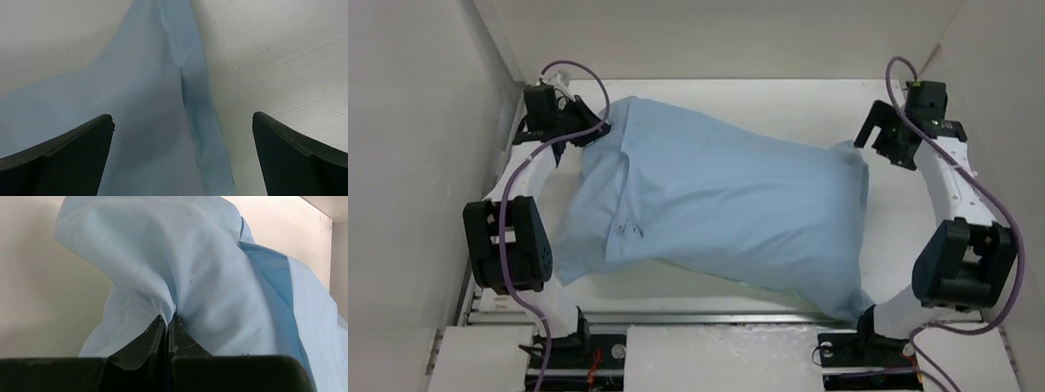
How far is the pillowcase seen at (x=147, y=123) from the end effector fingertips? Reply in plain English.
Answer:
16.4 centimetres in a straight line.
